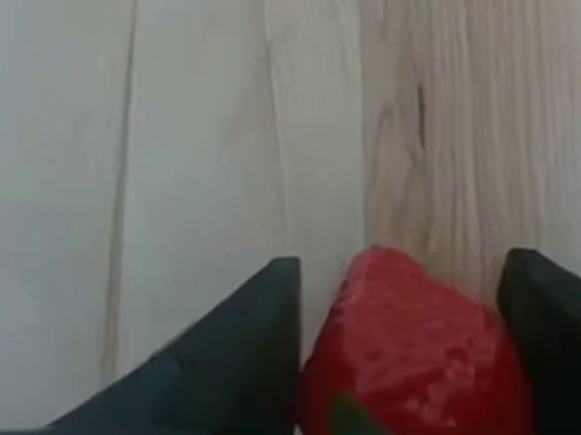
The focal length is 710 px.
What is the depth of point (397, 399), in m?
0.08
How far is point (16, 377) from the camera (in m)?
0.13
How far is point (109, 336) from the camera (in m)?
0.12
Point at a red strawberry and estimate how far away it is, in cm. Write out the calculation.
Location: (414, 353)
Opposite edges: (311, 357), (522, 369)
Apparent size = √((522 − 311)² + (369 − 357)²) = 211 px
Actual size ≈ 2.7 cm
Distance = focal length × actual size ÷ apparent size = 710 × 2.7 ÷ 211 = 9.1 cm
